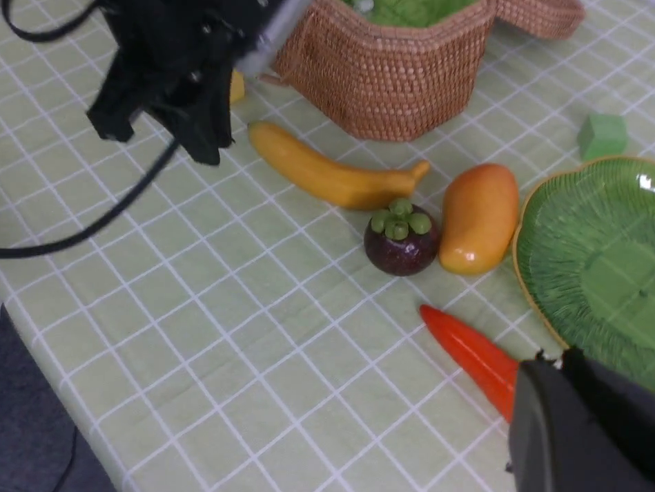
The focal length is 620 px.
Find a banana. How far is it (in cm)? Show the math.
Position in the image: (357, 188)
Opposite edges: (258, 153), (413, 191)
Size in pixels = √((413 − 258)² + (191 − 153)²) = 160 px
Physical size ≈ 15.8 cm
Depth = focal length × physical size ÷ size in pixels = 620 × 15.8 ÷ 160 = 61.2 cm
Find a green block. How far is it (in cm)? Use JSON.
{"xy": [602, 138], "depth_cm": 62.6}
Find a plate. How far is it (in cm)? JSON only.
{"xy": [627, 242], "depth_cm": 59.1}
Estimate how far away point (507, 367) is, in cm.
48.0
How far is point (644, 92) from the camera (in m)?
0.720
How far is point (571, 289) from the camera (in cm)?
55.8
